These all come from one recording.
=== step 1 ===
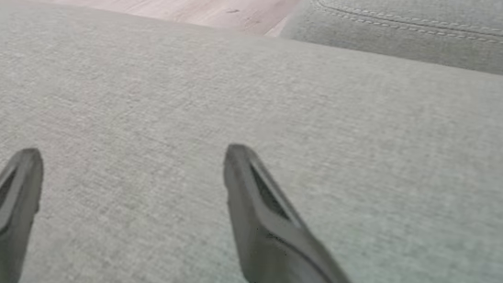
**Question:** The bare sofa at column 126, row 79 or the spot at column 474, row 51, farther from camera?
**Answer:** the spot at column 474, row 51

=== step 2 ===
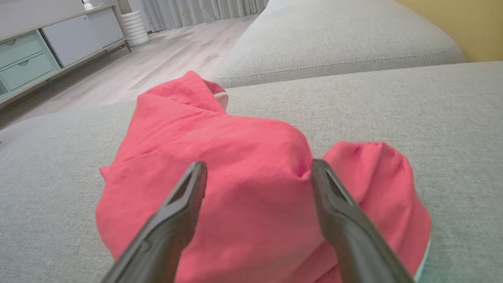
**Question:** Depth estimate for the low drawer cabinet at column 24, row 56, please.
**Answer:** 1.813 m

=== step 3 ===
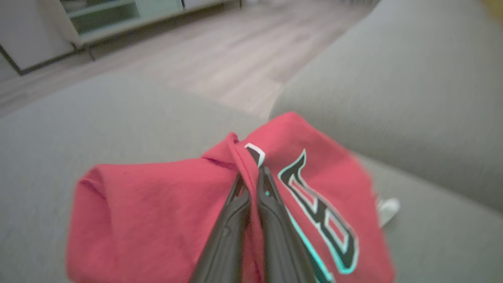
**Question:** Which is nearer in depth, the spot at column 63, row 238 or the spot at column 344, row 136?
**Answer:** the spot at column 63, row 238

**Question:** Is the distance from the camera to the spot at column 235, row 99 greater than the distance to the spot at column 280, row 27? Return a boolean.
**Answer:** false

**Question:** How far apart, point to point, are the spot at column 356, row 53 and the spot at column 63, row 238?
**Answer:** 0.635 m

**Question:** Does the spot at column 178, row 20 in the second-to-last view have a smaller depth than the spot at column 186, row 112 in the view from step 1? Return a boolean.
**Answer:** false

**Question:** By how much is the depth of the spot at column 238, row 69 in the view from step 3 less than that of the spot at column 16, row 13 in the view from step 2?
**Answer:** 0.759 m

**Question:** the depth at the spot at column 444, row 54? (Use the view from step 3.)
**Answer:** 0.446 m

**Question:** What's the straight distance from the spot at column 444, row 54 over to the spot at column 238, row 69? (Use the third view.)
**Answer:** 1.047 m

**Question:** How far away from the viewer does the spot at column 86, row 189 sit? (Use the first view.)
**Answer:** 0.133 m

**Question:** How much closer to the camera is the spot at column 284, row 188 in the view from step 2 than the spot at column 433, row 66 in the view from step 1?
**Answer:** 0.123 m

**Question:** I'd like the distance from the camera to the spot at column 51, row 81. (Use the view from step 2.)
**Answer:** 2.469 m

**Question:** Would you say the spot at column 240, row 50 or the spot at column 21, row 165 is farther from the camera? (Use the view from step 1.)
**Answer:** the spot at column 240, row 50

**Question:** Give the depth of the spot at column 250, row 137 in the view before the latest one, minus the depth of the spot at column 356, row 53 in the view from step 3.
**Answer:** -0.358 m

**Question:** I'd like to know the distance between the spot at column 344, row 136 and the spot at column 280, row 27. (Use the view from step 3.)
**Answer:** 1.922 m

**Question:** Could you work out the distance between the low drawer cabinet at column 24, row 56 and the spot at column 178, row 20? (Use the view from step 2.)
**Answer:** 2.231 m

